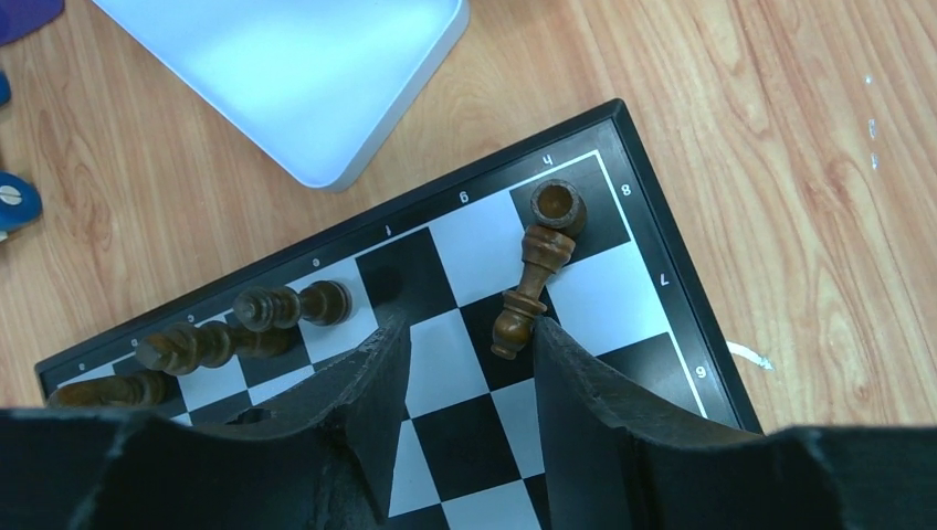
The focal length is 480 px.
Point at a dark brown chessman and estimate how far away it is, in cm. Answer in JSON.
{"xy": [267, 308], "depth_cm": 13.9}
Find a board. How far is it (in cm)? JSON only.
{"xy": [421, 256], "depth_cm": 17.4}
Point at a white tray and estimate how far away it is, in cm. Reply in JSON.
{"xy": [311, 69], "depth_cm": 20.2}
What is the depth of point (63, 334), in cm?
23.6
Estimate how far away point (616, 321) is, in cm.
15.8
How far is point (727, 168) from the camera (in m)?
0.17
